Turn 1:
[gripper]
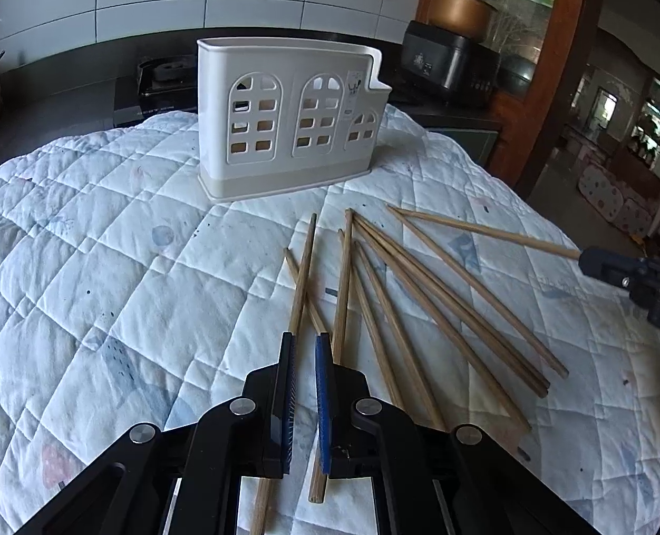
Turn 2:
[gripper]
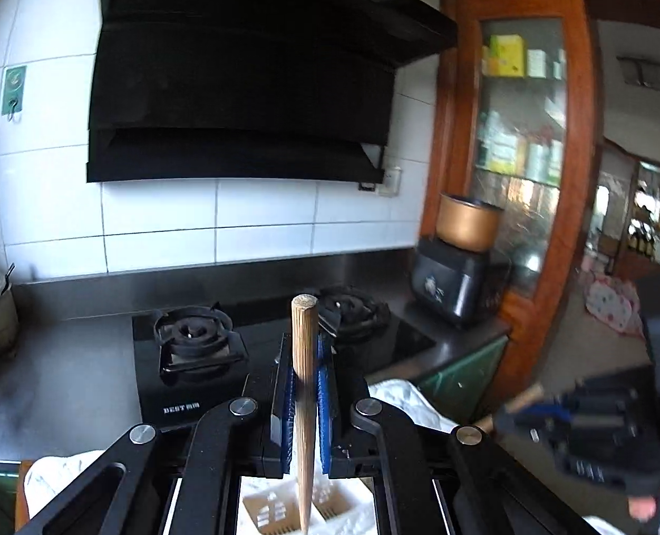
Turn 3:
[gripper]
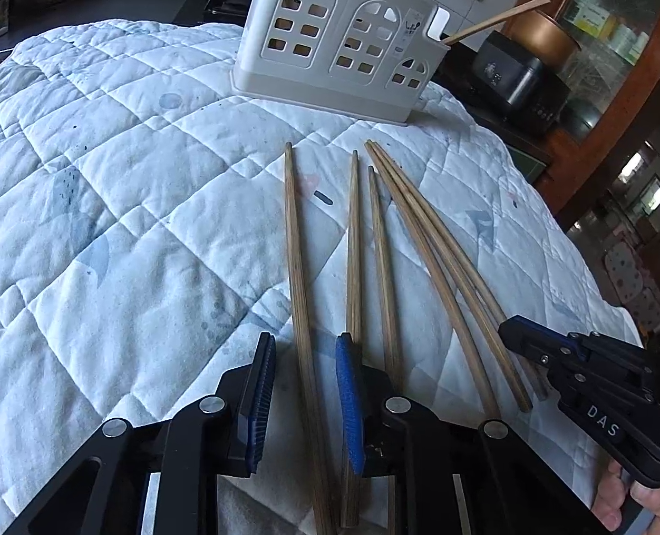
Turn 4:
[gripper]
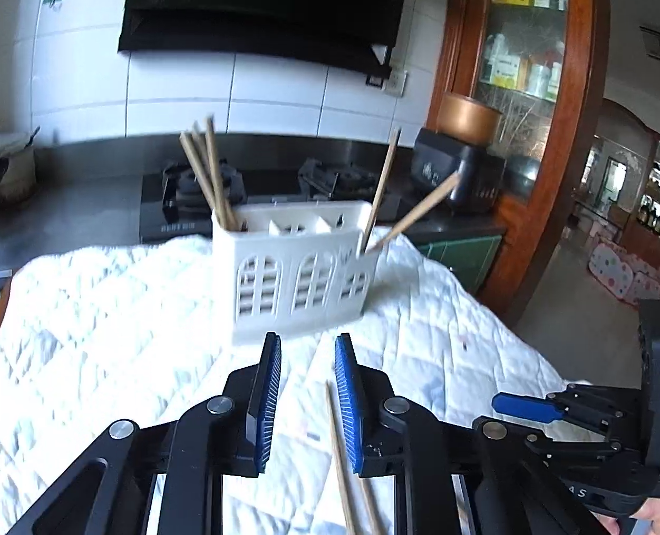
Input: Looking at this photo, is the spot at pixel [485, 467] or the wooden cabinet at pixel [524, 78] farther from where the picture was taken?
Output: The wooden cabinet at pixel [524, 78]
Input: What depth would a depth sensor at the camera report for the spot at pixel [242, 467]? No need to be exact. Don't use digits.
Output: Sixty-three millimetres
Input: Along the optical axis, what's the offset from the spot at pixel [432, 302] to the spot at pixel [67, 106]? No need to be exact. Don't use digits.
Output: One hundred twenty-six millimetres
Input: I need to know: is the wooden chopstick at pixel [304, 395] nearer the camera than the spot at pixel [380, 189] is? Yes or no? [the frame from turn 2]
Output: Yes
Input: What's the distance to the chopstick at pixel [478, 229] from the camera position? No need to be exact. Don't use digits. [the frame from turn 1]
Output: Three hundred thirty-six millimetres
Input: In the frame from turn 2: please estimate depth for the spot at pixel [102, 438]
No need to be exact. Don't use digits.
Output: Four hundred three millimetres
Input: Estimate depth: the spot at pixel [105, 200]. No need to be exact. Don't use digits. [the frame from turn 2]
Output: Six hundred ninety-three millimetres
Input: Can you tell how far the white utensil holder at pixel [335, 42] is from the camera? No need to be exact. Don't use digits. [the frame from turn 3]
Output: Two hundred twenty-six millimetres
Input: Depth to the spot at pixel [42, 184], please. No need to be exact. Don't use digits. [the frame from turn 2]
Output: Five hundred seventy-one millimetres
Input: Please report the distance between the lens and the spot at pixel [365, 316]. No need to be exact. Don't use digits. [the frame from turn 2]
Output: Nine hundred nine millimetres
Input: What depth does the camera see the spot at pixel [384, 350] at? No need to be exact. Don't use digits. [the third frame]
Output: One hundred forty-seven millimetres
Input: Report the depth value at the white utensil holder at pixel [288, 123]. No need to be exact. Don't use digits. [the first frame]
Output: Two hundred sixty-two millimetres
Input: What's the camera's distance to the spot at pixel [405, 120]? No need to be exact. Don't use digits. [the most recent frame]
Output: One thousand two hundred forty-four millimetres
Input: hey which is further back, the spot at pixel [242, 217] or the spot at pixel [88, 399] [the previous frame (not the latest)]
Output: The spot at pixel [242, 217]
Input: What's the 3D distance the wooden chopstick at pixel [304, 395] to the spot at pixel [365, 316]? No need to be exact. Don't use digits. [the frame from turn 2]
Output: Eight hundred twenty-three millimetres
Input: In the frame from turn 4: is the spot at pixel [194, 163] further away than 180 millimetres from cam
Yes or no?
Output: Yes
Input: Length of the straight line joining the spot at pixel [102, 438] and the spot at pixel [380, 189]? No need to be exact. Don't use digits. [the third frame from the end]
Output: One thousand one hundred twenty-six millimetres
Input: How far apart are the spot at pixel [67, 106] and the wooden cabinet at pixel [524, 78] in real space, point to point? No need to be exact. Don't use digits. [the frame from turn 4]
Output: One thousand five hundred fifty-four millimetres
